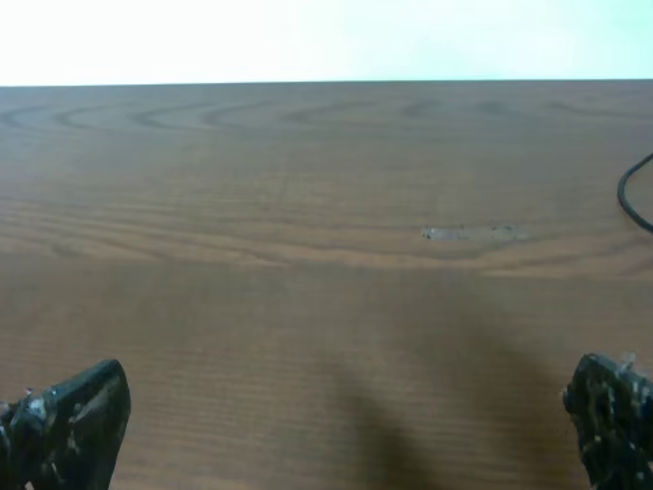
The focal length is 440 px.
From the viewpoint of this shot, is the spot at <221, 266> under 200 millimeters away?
no
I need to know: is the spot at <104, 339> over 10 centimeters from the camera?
yes
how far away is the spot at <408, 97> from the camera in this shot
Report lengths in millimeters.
approx. 533 millimeters
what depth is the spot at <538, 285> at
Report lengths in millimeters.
approx. 303 millimeters
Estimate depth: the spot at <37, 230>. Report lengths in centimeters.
approx. 39.5 centimeters
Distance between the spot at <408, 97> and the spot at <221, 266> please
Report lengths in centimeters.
approx. 32.8 centimeters
